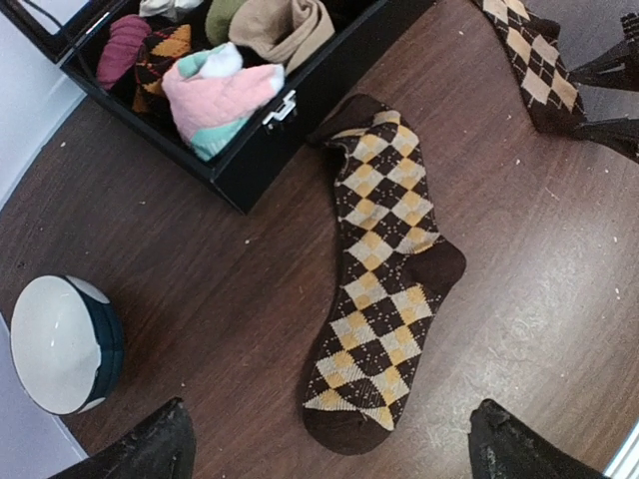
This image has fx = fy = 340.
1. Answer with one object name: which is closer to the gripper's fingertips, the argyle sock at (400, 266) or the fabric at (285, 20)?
the argyle sock
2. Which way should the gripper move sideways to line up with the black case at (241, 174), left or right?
left
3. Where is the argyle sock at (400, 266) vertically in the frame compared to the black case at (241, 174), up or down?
down
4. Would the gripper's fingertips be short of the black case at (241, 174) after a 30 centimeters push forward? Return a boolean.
false
